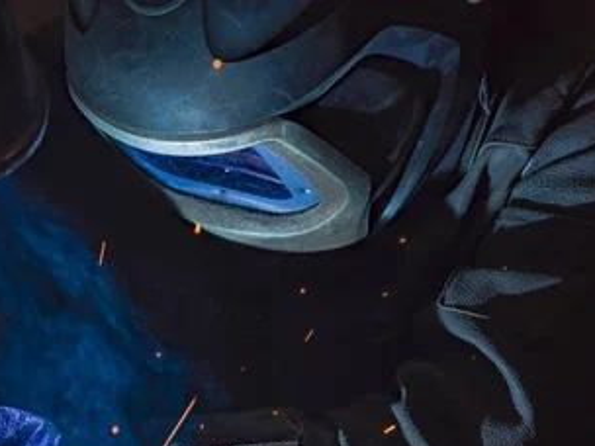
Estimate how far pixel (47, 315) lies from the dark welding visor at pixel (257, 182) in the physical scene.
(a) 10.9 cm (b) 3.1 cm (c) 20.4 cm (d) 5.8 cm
(c) 20.4 cm
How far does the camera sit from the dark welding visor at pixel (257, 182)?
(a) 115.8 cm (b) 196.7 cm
(a) 115.8 cm
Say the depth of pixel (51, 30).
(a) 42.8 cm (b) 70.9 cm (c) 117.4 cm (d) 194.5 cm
(c) 117.4 cm
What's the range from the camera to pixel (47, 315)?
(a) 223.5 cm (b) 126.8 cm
(b) 126.8 cm
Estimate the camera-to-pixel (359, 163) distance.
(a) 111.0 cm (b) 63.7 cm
(a) 111.0 cm
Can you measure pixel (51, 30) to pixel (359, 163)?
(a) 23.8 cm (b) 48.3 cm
(a) 23.8 cm
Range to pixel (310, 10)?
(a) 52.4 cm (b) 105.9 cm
(b) 105.9 cm
